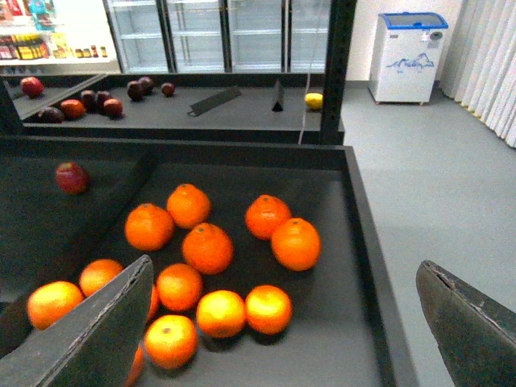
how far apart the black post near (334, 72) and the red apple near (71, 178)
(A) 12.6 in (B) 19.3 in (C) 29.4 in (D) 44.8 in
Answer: (C) 29.4 in
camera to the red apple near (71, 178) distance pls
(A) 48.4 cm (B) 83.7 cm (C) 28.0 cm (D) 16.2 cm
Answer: (B) 83.7 cm
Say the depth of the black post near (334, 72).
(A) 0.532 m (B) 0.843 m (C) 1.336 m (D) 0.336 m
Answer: (B) 0.843 m
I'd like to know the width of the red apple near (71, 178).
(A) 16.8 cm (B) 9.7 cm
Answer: (B) 9.7 cm
